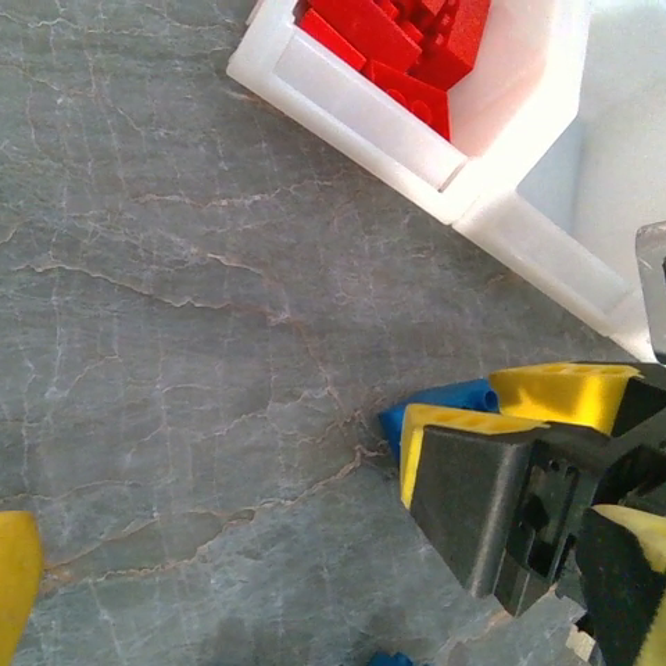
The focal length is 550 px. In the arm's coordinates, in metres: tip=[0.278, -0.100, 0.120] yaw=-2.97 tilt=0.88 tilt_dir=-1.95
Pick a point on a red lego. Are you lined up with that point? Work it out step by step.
Red lego: pixel (423, 100)
Where the gripper would land if it went straight down: (137, 510)
Gap right in the image ≈ 0.118 m
Gap up in the image ≈ 0.190 m
Image right, in the arm's axes = (cos(yaw), sin(yaw)) = (cos(-2.97), sin(-2.97)) = (-0.985, -0.171)
Image up, in the arm's axes = (-sin(yaw), cos(yaw)) = (0.171, -0.985)
Move = gap right * image right + gap up * image up = 0.118 * (-0.985, -0.171) + 0.190 * (0.171, -0.985) = (-0.084, -0.207) m
New position = tip + move = (0.278, -0.100) + (-0.084, -0.207) = (0.194, -0.307) m
Length of the move = sqrt((-0.084)^2 + (-0.207)^2) = 0.223 m
Lined up (within 0.02 m)? 0.223 >= 0.02, so no
